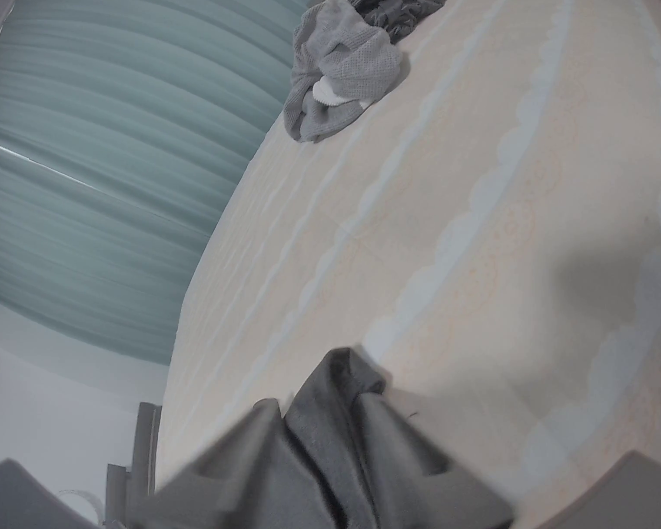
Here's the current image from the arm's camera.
Q1. If I'm looking through this camera, how far away is point (149, 378) in centimetres? Reply in plain English.
A1. Point (149, 378) is at a depth of 171.2 cm.

Q2. which one closer to camera, point (385, 350) or point (381, 93)? Reply in plain English.
A2. Measured from the camera, the closer of point (385, 350) and point (381, 93) is point (385, 350).

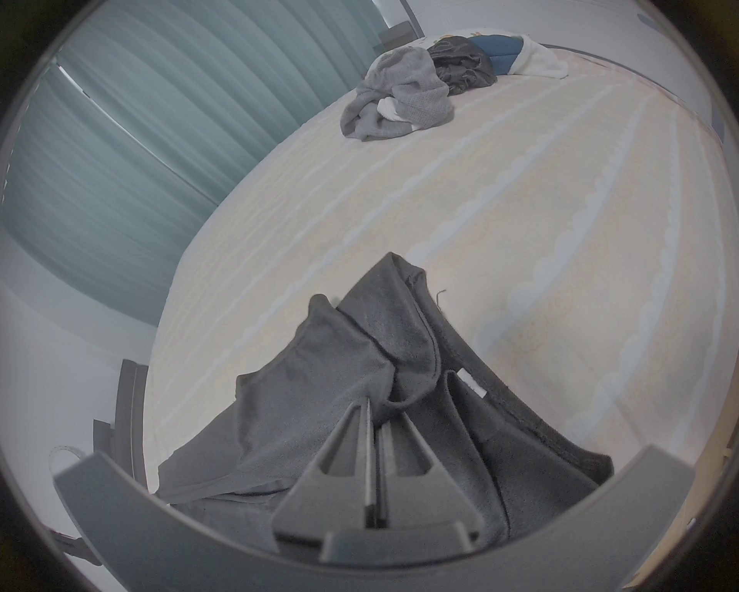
Q3. If I'm looking through this camera, how far away is point (308, 293) in centimetres? Reply in plain English.
A3. Point (308, 293) is at a depth of 19.6 cm.

Q4. which one closer to camera, point (208, 353) or point (259, 160)? Reply in plain English.
A4. Measured from the camera, the closer of point (208, 353) and point (259, 160) is point (208, 353).

